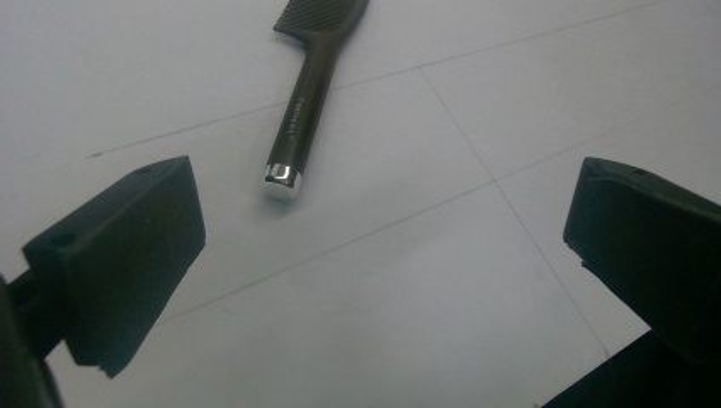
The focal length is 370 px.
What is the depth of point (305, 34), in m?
0.229
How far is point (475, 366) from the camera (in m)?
0.174
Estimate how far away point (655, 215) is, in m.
0.068
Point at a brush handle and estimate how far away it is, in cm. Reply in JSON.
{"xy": [284, 170], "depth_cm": 17.6}
